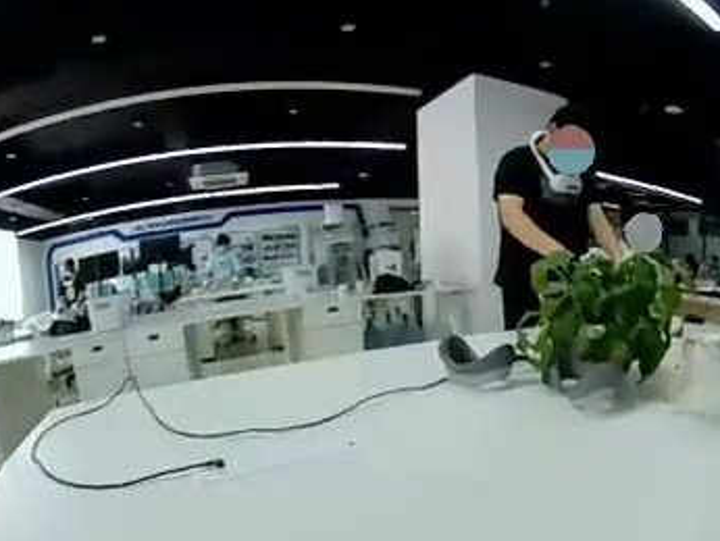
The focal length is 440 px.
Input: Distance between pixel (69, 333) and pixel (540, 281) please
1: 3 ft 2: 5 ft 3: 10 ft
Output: 3
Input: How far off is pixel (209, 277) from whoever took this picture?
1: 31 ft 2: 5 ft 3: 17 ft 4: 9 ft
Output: 3
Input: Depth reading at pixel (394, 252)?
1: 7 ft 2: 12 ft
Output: 2
